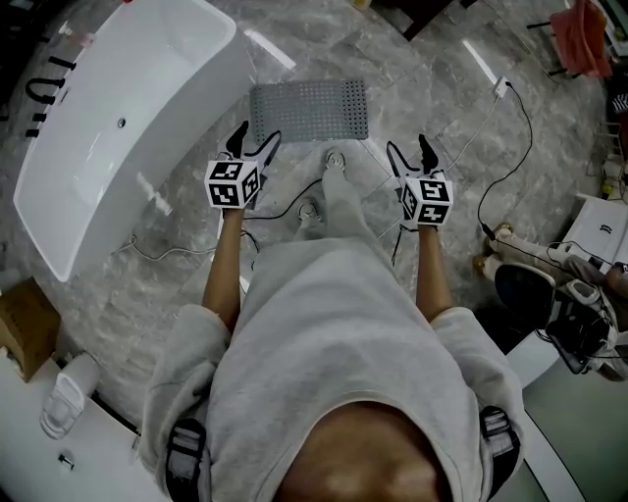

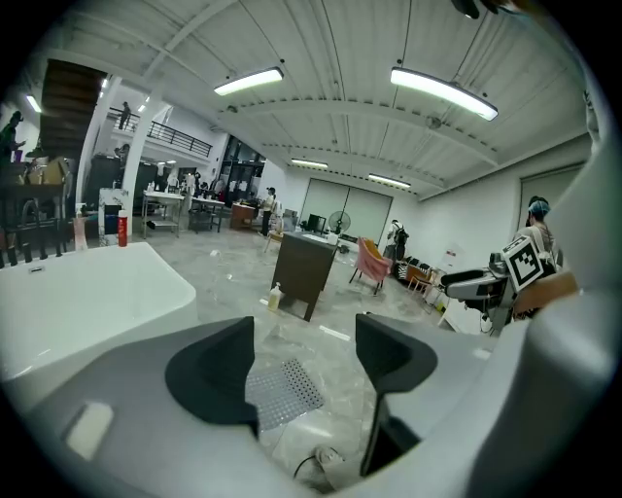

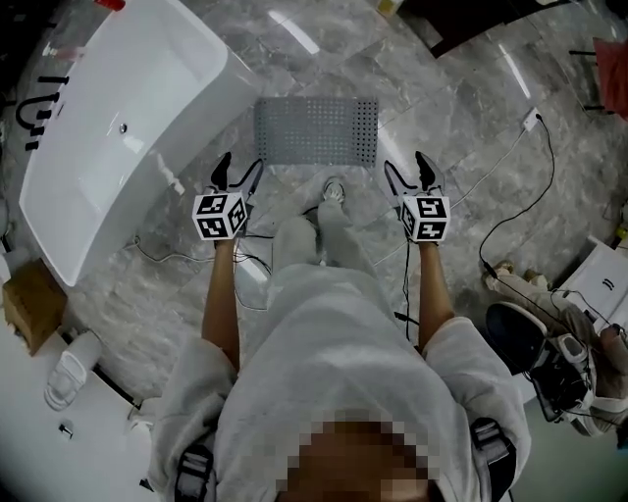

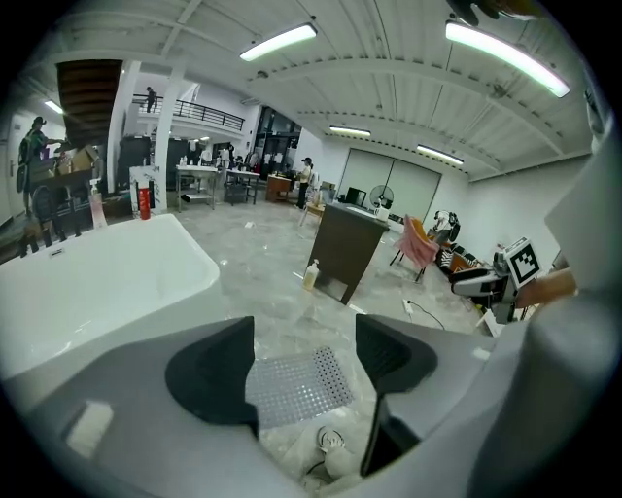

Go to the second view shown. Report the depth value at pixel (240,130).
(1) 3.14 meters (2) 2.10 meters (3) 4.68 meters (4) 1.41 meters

(1) 3.14 meters

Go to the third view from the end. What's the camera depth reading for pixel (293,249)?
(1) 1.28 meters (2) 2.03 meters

(1) 1.28 meters

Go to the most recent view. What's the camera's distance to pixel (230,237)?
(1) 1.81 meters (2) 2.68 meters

(1) 1.81 meters

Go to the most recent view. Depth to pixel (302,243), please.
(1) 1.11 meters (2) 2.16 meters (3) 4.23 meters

(2) 2.16 meters

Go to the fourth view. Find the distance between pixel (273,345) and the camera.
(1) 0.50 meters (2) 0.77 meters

(2) 0.77 meters

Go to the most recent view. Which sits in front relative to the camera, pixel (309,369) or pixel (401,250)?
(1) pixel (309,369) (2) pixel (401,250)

(1) pixel (309,369)

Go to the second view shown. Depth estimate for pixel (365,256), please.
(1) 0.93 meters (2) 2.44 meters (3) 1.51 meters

(2) 2.44 meters

